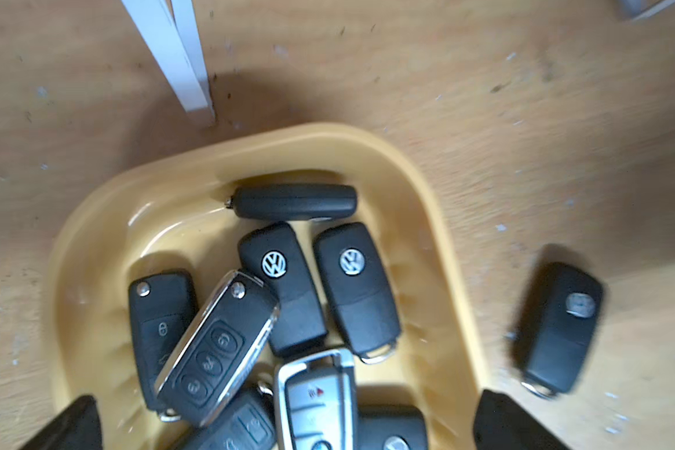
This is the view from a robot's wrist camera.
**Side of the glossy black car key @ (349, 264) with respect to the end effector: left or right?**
Right.

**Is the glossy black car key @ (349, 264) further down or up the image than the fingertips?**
Up.

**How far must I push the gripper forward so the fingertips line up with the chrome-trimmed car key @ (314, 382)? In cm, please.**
6.8 centimetres.

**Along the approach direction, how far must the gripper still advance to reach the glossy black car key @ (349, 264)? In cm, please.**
10.3 centimetres.

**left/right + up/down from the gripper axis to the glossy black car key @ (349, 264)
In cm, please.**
3.4 centimetres to the right; 3.5 centimetres down.

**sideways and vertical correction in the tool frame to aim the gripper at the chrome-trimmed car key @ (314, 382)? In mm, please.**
15 millimetres to the right; 75 millimetres down.

